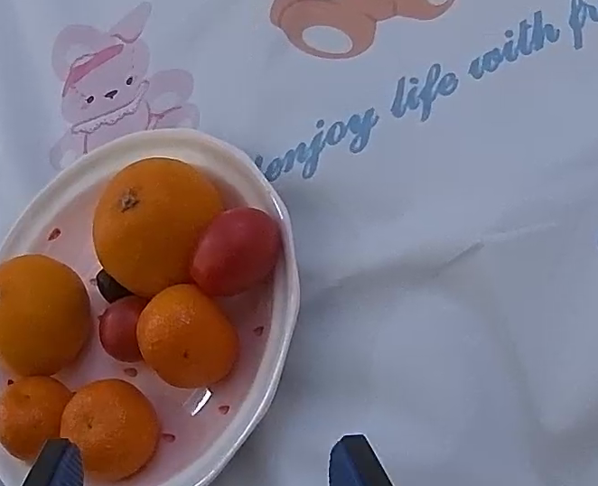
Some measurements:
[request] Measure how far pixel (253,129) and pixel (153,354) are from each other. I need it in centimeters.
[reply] 12.1 centimeters
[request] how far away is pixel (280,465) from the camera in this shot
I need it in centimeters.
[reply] 20.1 centimeters
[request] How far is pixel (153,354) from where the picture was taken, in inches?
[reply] 8.5 inches
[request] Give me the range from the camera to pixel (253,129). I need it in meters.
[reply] 0.272 meters
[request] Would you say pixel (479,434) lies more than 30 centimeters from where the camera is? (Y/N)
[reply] N
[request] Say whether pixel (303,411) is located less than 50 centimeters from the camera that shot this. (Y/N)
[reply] Y
